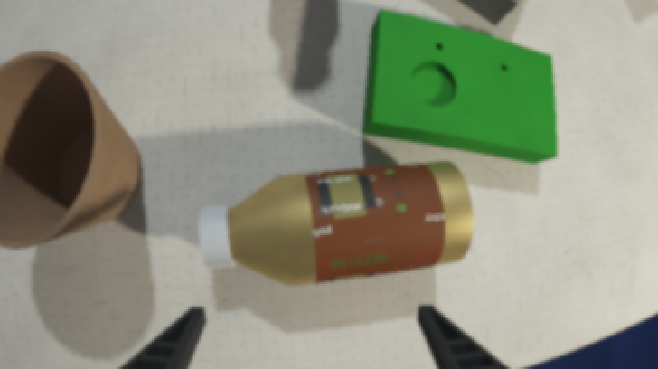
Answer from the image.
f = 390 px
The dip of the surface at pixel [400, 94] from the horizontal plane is 0 deg.
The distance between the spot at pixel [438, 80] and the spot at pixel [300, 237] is 12 centimetres.
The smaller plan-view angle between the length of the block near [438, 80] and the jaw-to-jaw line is 7 deg.
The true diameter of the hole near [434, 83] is 3 centimetres.
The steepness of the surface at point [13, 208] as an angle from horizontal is 81 deg.
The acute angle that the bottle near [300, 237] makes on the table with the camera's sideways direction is 6 deg.
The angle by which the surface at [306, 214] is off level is 14 deg.
